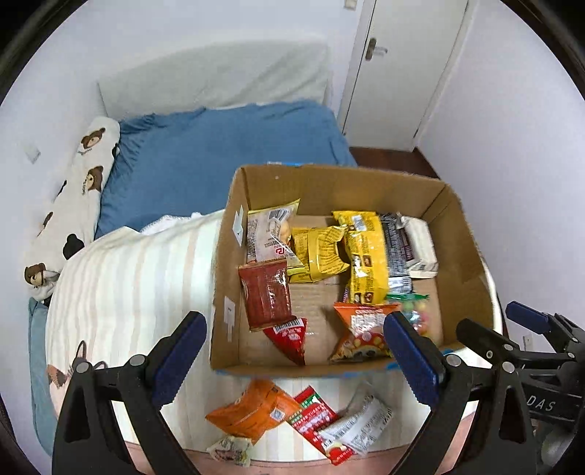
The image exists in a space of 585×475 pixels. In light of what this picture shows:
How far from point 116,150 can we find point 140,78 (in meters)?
0.487

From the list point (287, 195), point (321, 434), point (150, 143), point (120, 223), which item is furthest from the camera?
point (150, 143)

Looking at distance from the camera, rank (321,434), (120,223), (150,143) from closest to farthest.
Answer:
1. (321,434)
2. (120,223)
3. (150,143)

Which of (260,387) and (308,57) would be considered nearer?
(260,387)

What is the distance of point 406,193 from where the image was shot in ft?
1.048

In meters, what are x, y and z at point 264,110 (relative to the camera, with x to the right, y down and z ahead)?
(-0.157, -0.755, 1.135)

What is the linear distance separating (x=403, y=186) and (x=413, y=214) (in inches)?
2.84

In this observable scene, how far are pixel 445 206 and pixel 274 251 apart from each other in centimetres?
28.0

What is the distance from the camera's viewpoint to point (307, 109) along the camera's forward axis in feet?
3.781

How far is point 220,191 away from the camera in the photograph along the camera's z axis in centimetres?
82.9

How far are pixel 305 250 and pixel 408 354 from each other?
229 millimetres

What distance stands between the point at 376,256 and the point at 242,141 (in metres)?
0.919

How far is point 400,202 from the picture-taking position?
0.336 m

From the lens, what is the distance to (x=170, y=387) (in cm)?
6.2

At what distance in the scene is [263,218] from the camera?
0.319m

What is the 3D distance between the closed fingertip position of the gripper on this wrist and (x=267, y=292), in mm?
155

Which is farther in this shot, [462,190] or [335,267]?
[462,190]

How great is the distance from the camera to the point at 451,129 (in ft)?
4.298

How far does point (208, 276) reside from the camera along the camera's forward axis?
0.302 m

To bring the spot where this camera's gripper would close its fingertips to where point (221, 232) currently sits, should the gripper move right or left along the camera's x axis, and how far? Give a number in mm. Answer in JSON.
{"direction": "left", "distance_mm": 75}

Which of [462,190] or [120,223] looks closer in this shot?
[120,223]

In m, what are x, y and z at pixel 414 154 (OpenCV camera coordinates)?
(1.203, -0.859, 1.867)

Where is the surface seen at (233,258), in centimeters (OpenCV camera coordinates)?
(-7.1, 1.9, 27.1)

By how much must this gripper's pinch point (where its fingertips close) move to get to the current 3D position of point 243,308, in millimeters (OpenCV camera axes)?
(-63, 53, 156)

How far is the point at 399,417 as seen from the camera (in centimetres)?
22.0

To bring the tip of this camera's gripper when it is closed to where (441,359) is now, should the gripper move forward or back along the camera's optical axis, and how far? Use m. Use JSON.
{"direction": "back", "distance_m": 0.068}

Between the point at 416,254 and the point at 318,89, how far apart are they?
4.350 feet
